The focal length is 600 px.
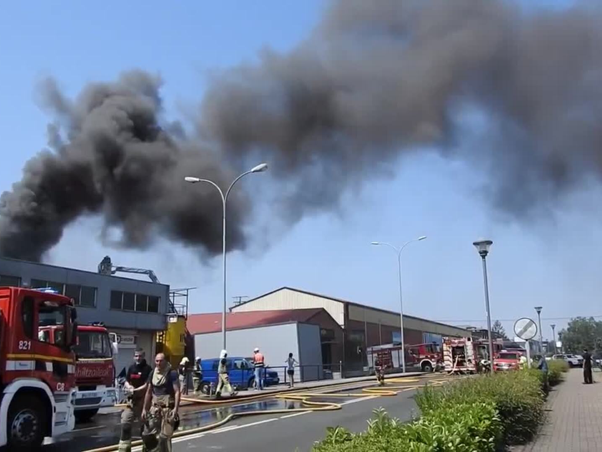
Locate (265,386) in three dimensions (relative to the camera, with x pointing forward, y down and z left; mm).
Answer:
(26634, 7112, 1567)

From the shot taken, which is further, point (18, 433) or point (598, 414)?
point (598, 414)

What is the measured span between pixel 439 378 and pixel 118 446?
2340 centimetres

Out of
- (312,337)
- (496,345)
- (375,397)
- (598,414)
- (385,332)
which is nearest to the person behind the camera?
(598,414)

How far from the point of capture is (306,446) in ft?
30.7

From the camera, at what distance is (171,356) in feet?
97.4

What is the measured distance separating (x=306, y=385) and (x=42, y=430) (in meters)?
18.6

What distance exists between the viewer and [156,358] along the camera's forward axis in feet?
26.0

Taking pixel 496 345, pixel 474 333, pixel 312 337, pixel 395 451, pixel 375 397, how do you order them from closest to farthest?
pixel 395 451 < pixel 375 397 < pixel 312 337 < pixel 496 345 < pixel 474 333

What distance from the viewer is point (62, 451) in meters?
9.92

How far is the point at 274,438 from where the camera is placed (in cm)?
1037

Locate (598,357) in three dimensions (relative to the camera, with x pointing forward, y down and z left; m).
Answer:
(56.75, 12.18, -27.55)

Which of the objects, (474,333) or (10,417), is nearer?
(10,417)

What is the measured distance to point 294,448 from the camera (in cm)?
918

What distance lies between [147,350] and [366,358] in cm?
2369

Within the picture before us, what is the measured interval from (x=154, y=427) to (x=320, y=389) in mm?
17378

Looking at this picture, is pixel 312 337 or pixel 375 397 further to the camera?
pixel 312 337

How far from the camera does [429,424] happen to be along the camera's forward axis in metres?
5.86

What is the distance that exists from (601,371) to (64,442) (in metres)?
41.1

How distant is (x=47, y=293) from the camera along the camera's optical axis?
33.0ft

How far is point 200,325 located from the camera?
165ft

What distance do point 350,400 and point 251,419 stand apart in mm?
5218

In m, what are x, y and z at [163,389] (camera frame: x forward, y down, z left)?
(7.71, 2.11, 1.77)
